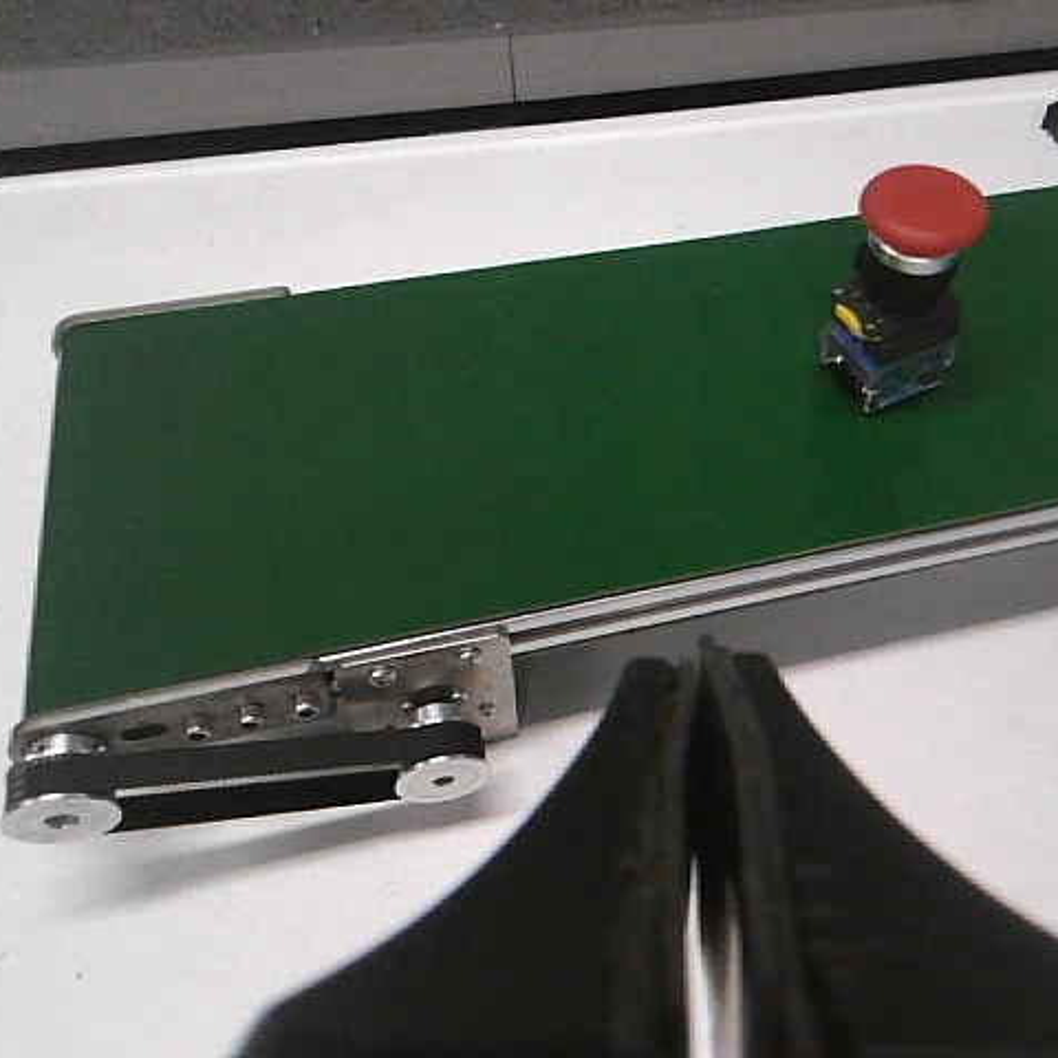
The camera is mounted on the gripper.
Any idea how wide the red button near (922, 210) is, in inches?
around 1.4 in

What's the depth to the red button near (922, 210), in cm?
around 31.4 cm

